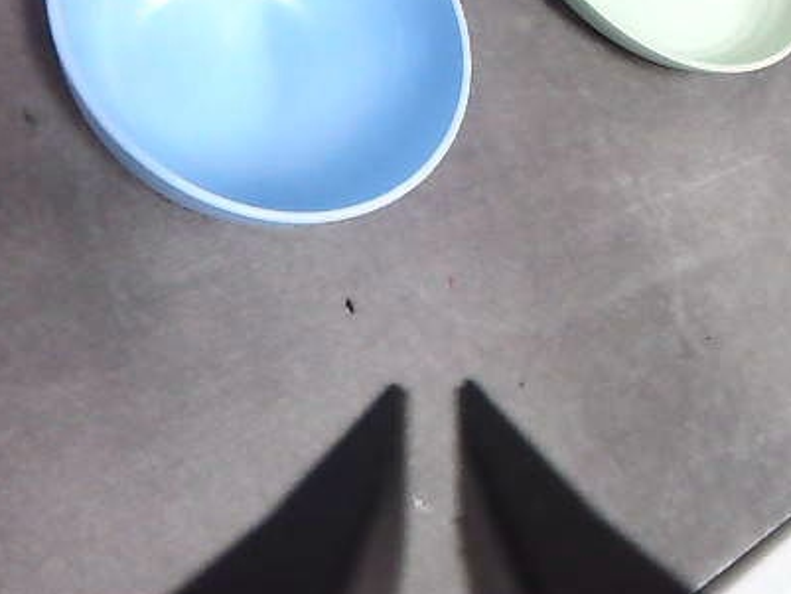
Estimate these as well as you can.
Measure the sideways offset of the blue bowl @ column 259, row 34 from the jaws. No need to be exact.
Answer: Left by 66 mm
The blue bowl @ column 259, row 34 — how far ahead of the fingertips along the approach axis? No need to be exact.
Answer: About 227 mm
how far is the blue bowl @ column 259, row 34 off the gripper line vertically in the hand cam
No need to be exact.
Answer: Up by 10 mm
